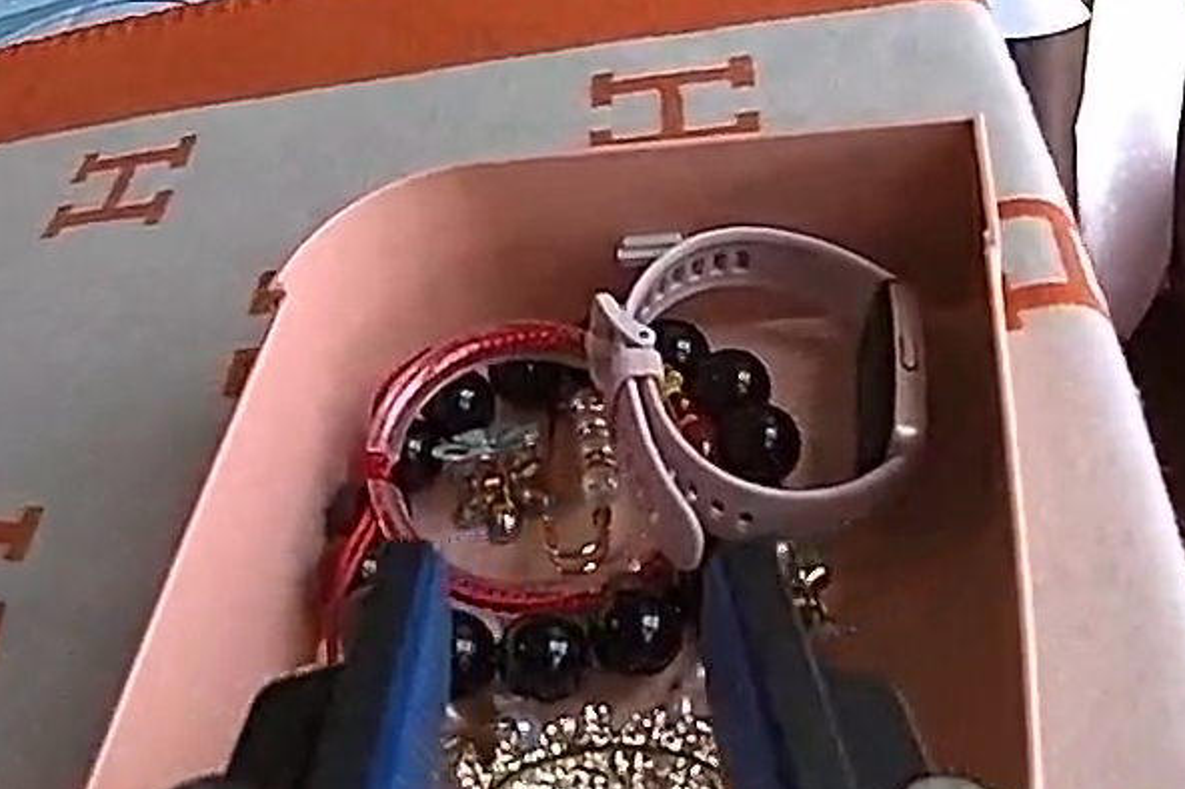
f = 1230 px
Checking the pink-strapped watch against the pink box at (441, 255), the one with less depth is the pink-strapped watch.
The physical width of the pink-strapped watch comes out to 55 mm.
